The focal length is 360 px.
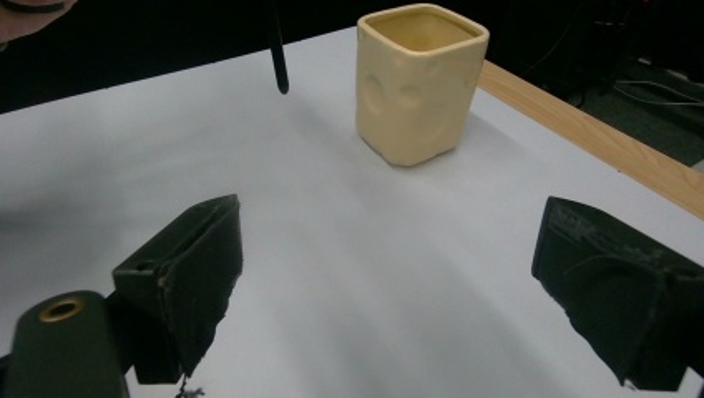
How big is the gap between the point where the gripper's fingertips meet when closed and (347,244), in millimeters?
162

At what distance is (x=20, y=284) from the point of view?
0.246 m

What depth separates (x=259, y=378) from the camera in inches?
8.14

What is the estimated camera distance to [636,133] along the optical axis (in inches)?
55.56

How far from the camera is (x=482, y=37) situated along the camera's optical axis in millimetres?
267

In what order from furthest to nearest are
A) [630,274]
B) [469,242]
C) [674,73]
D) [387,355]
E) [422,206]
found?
[674,73], [422,206], [469,242], [387,355], [630,274]

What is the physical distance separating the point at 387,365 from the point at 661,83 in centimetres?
207.6

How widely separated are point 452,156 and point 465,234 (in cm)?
9.3

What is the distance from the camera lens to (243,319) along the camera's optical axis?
23.1 cm

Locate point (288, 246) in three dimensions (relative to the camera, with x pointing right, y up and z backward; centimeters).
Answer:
(-4.7, -3.6, -27.0)

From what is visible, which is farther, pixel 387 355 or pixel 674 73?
pixel 674 73

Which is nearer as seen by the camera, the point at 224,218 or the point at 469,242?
the point at 224,218

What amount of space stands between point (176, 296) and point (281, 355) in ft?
0.557

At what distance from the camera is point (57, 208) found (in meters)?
0.293

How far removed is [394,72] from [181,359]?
0.782ft

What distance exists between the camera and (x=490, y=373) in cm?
21.0

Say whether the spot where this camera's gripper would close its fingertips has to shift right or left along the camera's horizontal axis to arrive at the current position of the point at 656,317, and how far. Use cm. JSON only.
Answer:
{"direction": "right", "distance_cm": 4.3}

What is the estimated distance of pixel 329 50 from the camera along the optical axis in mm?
489

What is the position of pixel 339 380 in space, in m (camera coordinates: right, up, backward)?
(-0.007, -0.105, -0.207)

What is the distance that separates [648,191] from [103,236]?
17.77 inches

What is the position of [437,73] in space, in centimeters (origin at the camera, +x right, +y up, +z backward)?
(6.2, 9.0, -25.9)

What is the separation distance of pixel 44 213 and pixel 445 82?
1.096 feet

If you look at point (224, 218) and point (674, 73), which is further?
point (674, 73)

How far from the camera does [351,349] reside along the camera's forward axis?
21.9 centimetres

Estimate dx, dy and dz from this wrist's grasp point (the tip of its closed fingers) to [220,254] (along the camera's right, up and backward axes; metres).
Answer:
(-0.038, -0.006, 0.033)

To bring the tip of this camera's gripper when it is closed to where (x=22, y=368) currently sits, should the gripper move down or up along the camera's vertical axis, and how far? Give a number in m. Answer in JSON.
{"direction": "down", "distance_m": 0.017}

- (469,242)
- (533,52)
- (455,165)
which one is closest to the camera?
(469,242)
